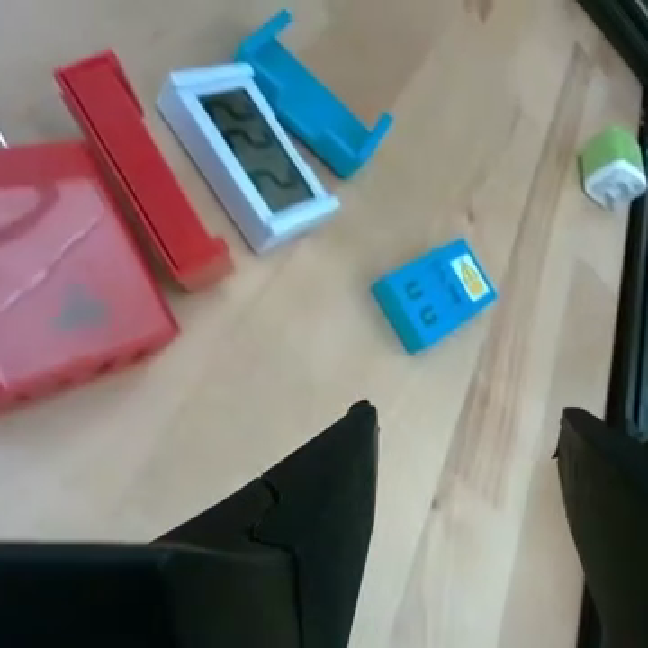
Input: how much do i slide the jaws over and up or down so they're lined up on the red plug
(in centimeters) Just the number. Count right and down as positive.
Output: [-9.6, -1.9]
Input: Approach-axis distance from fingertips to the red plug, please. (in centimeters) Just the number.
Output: 2.5
